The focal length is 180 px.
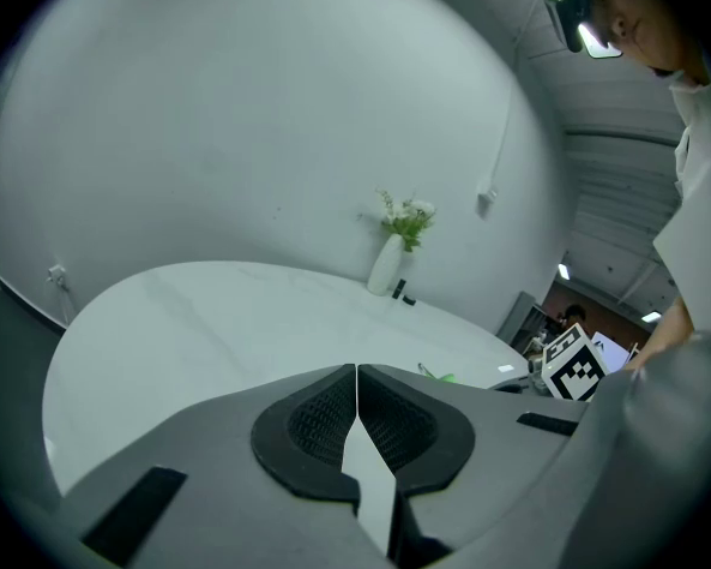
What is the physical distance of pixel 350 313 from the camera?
0.40 metres

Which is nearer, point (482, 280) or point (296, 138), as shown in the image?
point (296, 138)

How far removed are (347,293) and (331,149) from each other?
0.42 metres

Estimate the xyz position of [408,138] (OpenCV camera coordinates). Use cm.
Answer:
(17.9, -48.8, 49.4)

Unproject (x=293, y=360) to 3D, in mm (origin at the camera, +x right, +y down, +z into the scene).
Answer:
(-79, 97, 215)

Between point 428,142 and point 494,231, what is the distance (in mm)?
607

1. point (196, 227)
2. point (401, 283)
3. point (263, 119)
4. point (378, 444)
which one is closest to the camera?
point (378, 444)

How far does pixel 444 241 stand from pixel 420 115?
0.50 meters

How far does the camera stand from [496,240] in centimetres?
84.6

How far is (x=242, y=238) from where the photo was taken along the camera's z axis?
0.48 m

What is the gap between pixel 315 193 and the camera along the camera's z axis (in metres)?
0.50

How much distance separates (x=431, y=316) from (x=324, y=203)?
1.691 ft

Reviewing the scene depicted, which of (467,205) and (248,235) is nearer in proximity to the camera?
(248,235)

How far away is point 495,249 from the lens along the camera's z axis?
869 mm

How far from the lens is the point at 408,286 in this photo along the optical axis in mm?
745

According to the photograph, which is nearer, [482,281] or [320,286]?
[320,286]

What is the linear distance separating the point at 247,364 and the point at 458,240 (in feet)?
2.83

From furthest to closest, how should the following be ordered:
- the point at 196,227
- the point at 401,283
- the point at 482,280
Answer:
the point at 482,280
the point at 401,283
the point at 196,227

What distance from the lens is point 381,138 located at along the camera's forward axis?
1.552 ft

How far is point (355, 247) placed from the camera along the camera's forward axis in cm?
61.1

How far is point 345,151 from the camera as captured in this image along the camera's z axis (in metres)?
0.46

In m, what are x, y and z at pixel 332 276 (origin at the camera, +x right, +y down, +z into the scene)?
(-0.075, -0.026, 0.597)

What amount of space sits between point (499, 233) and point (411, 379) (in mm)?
1120
